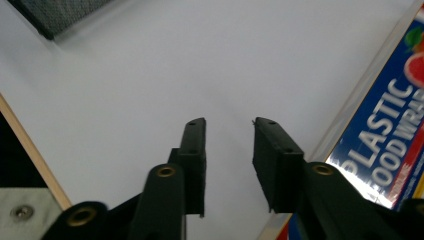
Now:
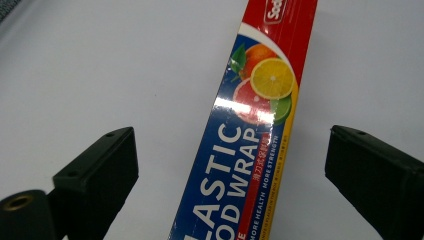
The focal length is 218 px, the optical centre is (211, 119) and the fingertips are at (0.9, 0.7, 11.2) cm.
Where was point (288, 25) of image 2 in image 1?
out of view
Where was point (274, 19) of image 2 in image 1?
out of view
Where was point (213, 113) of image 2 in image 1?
[386, 69]
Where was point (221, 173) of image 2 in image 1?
[389, 115]
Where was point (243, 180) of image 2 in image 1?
[412, 125]
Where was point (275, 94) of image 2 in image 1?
out of view
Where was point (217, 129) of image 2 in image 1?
[388, 81]
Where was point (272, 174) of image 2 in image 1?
out of view
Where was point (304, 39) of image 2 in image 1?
out of view
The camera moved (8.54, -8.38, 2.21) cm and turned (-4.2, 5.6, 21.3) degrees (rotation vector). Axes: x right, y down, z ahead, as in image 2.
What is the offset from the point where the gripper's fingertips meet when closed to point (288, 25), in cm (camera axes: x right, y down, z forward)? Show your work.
In image 1: out of view, so can't triangulate
Depth ≈ 15.6 cm
Right of the camera = (x − centre x) × depth ÷ focal length = (288 − 211) × 15.6 ÷ 218 = 5.5 cm
Down from the camera = (y − centre y) × depth ÷ focal length = (25 − 119) × 15.6 ÷ 218 = -6.7 cm
Offset = (right, down, depth) − fingertips = (5.5, -6.7, 15.6) − (0.9, 0.7, 11.2) = (4.6, -7.4, 4.4) cm
Between the fingers? no
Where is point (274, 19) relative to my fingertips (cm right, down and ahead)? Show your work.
In image 1: out of view, so can't triangulate
Depth ≈ 16.0 cm
Right of the camera = (x − centre x) × depth ÷ focal length = (274 − 211) × 16.0 ÷ 218 = 4.6 cm
Down from the camera = (y − centre y) × depth ÷ focal length = (19 − 119) × 16.0 ÷ 218 = -7.3 cm
Offset = (right, down, depth) − fingertips = (4.6, -7.3, 16.0) − (0.9, 0.7, 11.2) = (3.7, -8.0, 4.8) cm
Between the fingers? no
